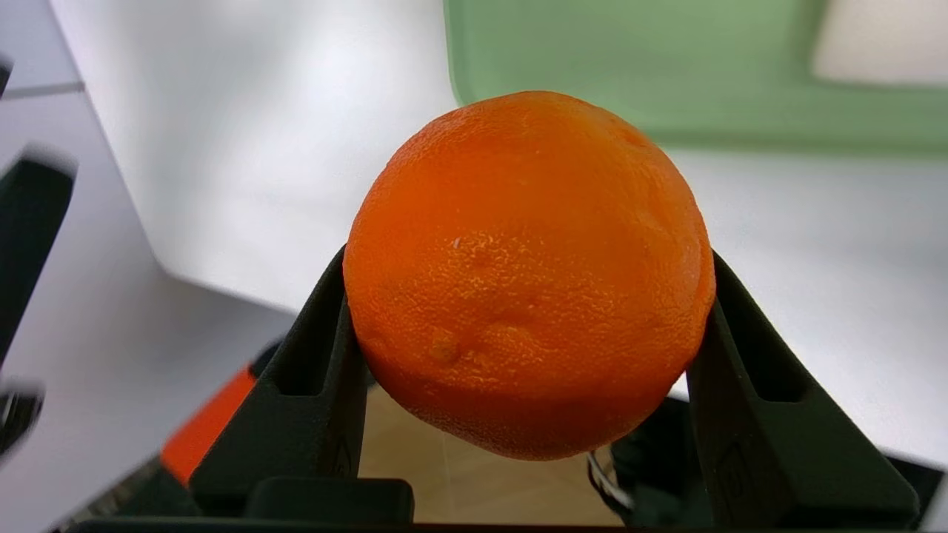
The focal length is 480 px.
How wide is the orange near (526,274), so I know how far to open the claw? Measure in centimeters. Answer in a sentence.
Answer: For the orange near (526,274), the width is 6.1 cm.
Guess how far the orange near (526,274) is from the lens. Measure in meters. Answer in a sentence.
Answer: The z-distance from the camera to the orange near (526,274) is 0.069 m.
